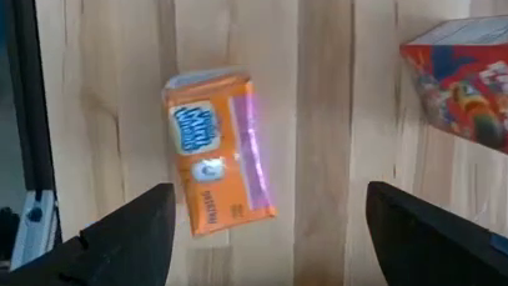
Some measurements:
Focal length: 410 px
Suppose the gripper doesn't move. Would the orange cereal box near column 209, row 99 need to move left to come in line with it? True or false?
False

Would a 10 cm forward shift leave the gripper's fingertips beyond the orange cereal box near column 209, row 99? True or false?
True

